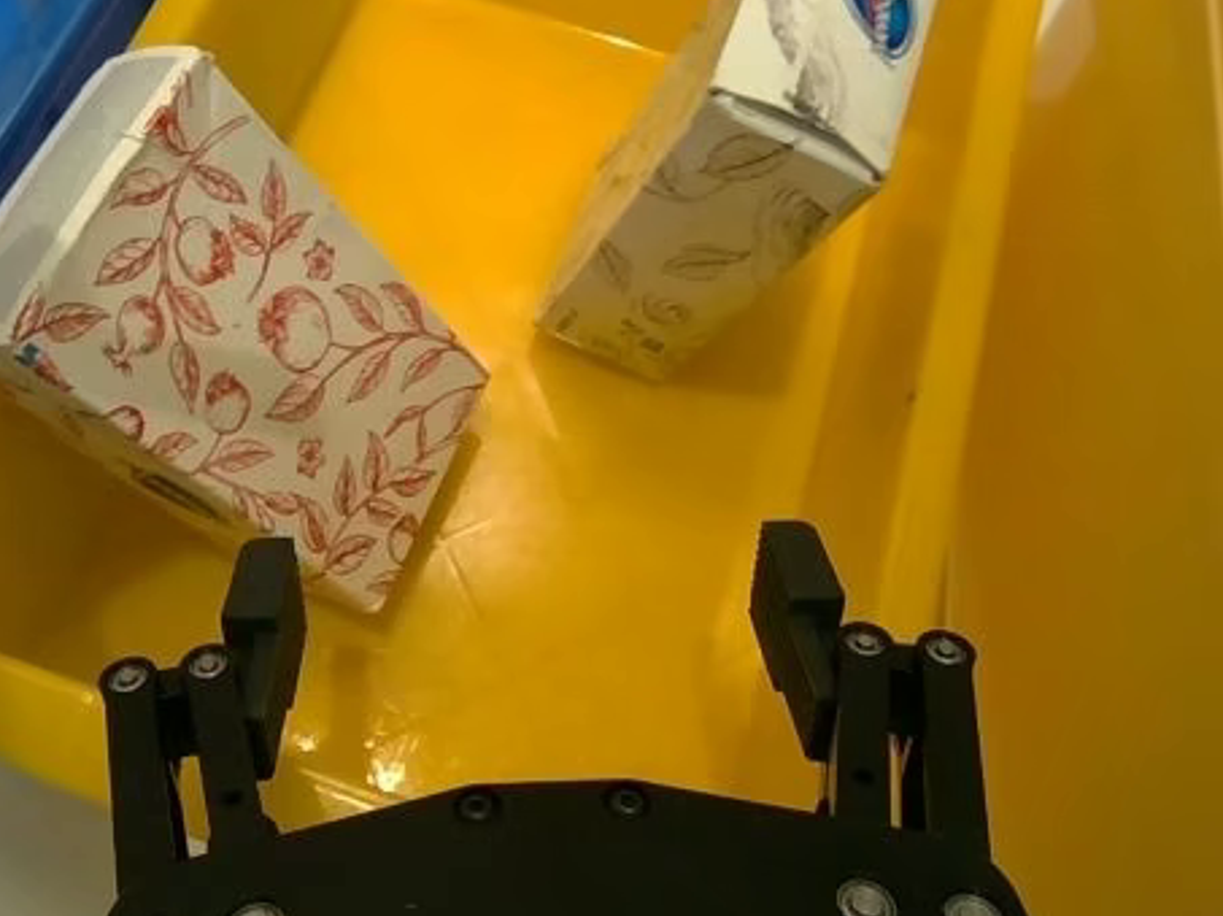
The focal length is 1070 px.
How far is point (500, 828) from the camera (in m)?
0.117
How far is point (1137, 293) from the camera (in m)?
0.190
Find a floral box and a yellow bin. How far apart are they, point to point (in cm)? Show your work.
Floral box: pixel (209, 333), depth ≈ 18.6 cm
Yellow bin: pixel (600, 485), depth ≈ 26.3 cm
Gap in the image plane ≈ 8.1 cm
Depth gap = 26.3 - 18.6 = 7.7 cm
Total distance = sqrt(gap in the image plane^2 + depth gap^2) = sqrt(8.1^2 + 7.7^2) = 11.2 cm
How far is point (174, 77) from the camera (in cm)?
17.5
